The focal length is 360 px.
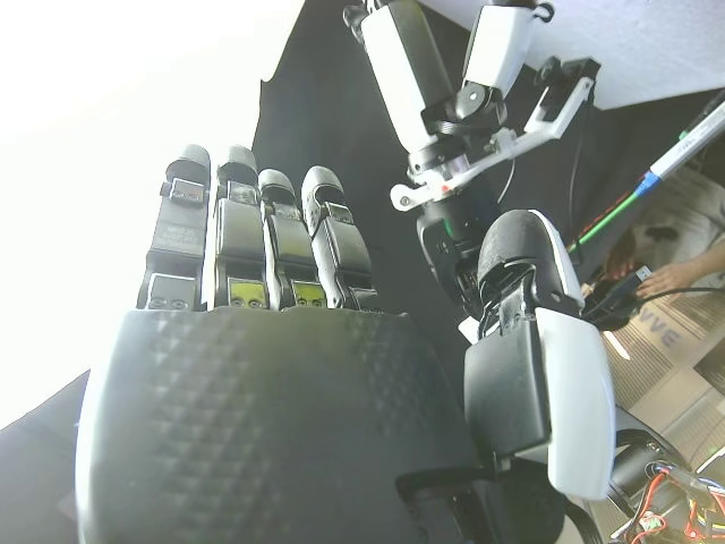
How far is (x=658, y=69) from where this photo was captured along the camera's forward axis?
429mm

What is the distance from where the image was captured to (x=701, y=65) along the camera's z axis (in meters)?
0.374

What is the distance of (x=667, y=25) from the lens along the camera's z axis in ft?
1.108

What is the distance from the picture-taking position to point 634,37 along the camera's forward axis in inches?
15.26

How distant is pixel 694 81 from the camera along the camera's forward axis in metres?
0.413
